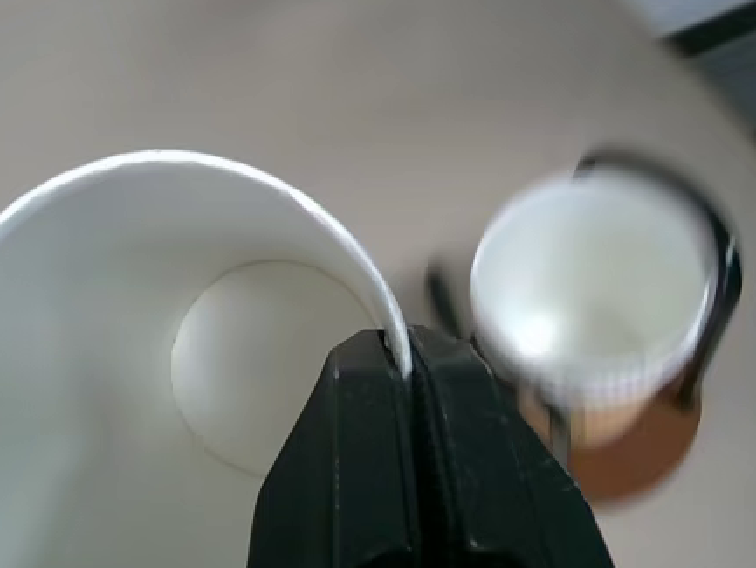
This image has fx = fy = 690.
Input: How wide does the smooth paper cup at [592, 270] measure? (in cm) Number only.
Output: 7.7
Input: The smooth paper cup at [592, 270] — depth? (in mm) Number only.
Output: 247
